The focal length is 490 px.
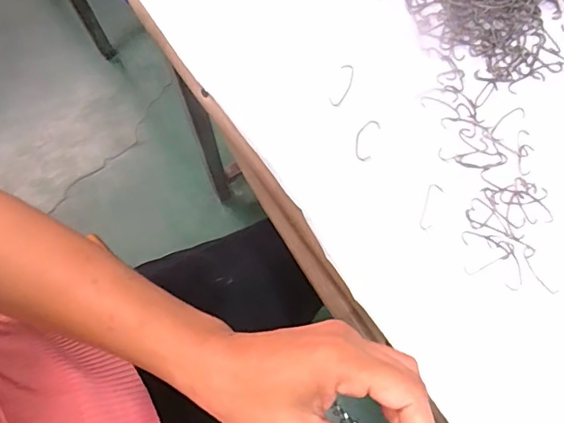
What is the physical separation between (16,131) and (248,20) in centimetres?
105.1

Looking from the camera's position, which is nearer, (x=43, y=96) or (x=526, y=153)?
(x=526, y=153)

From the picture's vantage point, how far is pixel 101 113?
123.6cm

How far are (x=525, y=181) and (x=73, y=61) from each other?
1191 millimetres

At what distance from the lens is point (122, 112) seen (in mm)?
1252

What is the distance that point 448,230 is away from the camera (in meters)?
0.391

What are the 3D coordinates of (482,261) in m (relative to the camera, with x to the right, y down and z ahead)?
(0.158, 0.039, 0.386)

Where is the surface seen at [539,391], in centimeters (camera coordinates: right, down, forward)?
(19.0, 13.3, 36.2)

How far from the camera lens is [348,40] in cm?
42.6

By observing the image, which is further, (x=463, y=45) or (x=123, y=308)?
(x=463, y=45)

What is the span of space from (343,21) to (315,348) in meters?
0.305

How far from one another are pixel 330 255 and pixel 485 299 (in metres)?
0.125

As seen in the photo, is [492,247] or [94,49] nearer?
[492,247]

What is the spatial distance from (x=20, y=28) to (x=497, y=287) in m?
1.376

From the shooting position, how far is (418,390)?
0.233 m

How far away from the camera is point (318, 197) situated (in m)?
0.392

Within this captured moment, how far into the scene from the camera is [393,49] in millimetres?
428

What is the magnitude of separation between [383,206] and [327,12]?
7.08 inches

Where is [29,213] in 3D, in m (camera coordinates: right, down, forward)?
(-0.153, 0.001, 0.296)

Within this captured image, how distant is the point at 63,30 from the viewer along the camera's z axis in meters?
1.258

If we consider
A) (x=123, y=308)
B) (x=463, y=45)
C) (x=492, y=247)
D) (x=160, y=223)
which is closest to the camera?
(x=123, y=308)

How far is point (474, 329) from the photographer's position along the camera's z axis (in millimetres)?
373

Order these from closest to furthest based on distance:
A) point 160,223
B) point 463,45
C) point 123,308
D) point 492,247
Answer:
1. point 123,308
2. point 492,247
3. point 463,45
4. point 160,223
